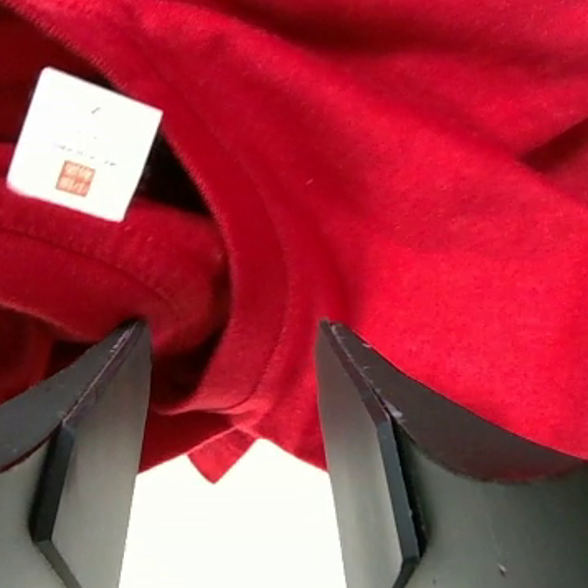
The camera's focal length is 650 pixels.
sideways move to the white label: 3 centimeters to the left
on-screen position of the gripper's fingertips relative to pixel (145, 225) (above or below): below
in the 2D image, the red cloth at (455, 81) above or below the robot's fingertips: above
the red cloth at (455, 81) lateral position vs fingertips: 6 centimeters to the right
